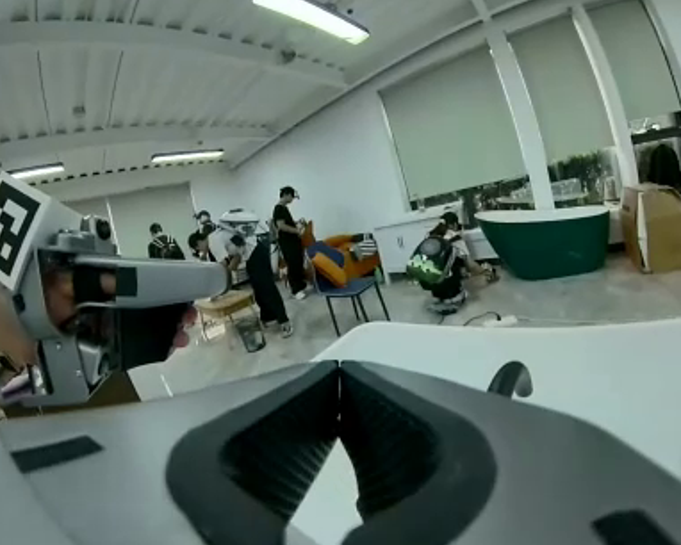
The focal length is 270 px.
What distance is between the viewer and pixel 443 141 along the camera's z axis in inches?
113.50

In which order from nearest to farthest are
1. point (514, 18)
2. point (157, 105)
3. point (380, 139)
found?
point (514, 18), point (157, 105), point (380, 139)

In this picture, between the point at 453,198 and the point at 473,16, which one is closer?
the point at 473,16

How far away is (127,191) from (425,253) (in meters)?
4.973

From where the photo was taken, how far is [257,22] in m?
1.645

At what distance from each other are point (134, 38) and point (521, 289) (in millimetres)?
3717

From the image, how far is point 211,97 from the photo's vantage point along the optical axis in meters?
2.676

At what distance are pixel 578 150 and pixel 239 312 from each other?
4051mm

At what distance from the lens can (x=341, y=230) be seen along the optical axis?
4.241 metres

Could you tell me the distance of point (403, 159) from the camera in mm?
3259

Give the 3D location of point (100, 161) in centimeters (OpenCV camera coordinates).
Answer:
(-373.2, -156.1, 310.7)

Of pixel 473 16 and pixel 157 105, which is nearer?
pixel 473 16

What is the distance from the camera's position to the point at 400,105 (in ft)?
9.843

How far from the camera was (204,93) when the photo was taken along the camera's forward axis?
2.546 m

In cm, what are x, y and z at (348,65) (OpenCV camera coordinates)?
(9.3, -259.9, 276.5)

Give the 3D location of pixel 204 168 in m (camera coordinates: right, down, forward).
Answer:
(-2.656, -1.938, 4.599)

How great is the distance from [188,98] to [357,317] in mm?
3163

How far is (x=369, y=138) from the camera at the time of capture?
3382 mm

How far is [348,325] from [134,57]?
10.324 feet

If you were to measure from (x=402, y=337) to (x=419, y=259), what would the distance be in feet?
4.238

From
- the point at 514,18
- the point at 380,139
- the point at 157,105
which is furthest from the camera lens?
the point at 380,139

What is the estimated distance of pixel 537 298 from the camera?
1.899m

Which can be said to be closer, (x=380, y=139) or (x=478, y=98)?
(x=478, y=98)
